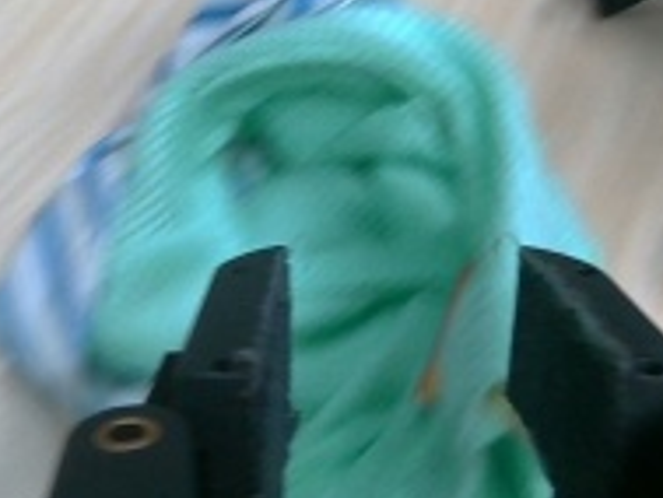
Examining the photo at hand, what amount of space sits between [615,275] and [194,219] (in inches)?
4.51

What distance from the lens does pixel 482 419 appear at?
0.442ft

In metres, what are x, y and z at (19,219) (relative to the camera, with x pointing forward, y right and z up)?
(0.182, -0.075, 0.007)

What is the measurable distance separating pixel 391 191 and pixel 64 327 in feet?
0.25

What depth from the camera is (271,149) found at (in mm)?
174

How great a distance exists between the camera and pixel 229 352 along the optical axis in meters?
0.08

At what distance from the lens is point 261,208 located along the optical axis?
6.88 inches

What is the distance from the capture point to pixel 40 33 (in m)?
0.21

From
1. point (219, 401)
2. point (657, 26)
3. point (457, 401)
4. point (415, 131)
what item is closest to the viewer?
point (219, 401)

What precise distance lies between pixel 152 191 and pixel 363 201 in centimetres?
4.6

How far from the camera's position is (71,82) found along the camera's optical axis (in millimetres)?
203

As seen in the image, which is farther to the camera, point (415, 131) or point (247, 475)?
point (415, 131)

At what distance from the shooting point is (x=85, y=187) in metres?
0.18

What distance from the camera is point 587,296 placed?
0.09 metres

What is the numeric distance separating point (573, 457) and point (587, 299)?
0.060ft

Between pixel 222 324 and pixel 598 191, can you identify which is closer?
pixel 222 324

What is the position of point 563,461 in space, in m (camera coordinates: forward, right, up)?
(0.086, 0.026, -0.024)

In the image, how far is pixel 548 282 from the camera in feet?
0.31

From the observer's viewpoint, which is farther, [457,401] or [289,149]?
[289,149]

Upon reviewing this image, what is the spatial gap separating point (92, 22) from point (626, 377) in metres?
0.19

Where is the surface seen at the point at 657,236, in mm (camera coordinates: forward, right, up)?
(215, 93, 3)

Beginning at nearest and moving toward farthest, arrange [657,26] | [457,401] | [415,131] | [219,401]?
[219,401]
[457,401]
[415,131]
[657,26]

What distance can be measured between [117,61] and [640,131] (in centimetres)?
15.5
